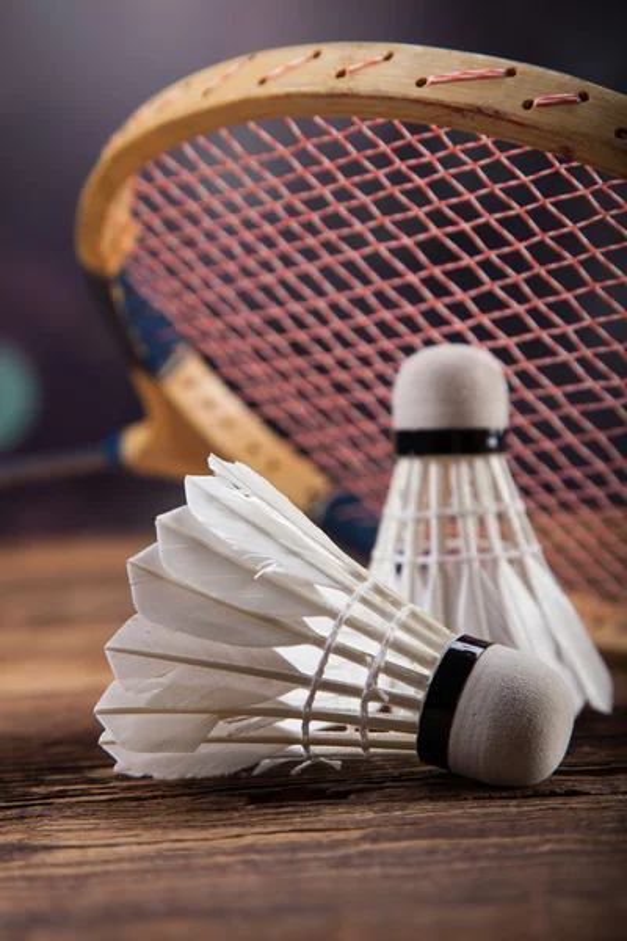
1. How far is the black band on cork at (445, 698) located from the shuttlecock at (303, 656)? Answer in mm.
39 mm
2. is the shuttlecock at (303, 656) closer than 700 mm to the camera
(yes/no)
Yes
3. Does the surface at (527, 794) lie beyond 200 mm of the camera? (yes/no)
Yes
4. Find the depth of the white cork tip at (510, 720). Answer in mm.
265 mm
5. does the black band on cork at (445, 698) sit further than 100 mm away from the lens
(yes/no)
Yes
